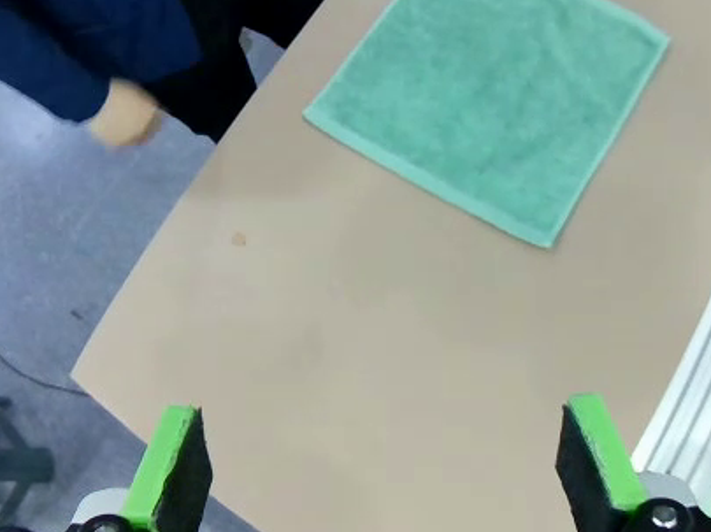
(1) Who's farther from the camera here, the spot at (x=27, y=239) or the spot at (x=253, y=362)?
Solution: The spot at (x=27, y=239).
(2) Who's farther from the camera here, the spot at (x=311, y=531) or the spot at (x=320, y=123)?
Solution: The spot at (x=320, y=123).
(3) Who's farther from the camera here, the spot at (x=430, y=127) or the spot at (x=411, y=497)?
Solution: The spot at (x=430, y=127).
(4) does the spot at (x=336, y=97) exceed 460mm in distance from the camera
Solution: Yes.
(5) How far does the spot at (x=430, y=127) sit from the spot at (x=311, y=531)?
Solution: 474mm.
